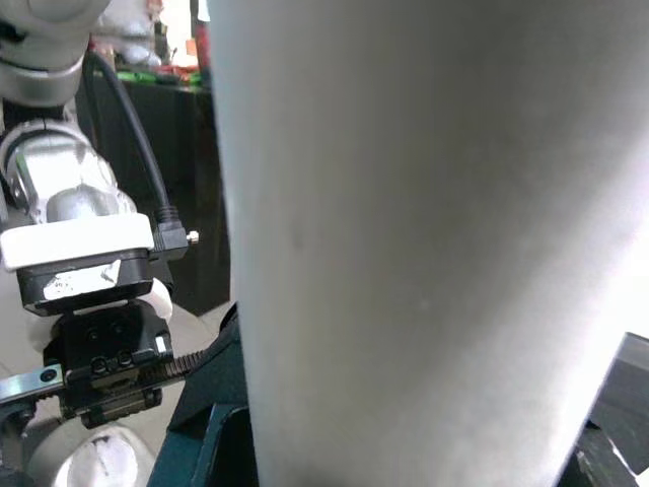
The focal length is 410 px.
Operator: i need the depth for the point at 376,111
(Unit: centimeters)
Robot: 4.0 cm
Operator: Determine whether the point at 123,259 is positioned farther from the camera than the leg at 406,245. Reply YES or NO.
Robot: YES
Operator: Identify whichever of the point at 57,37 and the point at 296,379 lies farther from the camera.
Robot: The point at 57,37
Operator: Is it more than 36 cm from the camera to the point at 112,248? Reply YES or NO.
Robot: NO
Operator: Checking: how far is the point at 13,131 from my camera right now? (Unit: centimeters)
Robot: 25.7 cm
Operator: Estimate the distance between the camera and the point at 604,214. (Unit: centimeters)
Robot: 4.3 cm
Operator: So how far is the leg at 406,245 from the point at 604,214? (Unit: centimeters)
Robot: 2.1 cm
